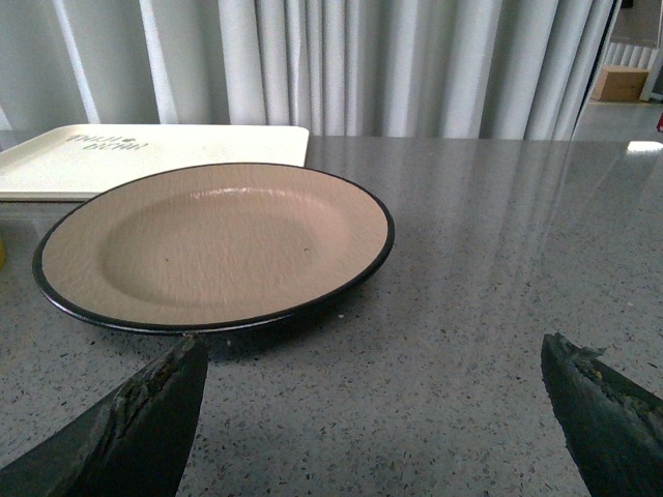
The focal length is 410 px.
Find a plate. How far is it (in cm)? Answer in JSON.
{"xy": [62, 285], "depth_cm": 21.7}
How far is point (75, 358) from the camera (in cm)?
23.6
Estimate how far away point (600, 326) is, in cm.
26.7
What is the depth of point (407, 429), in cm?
19.8
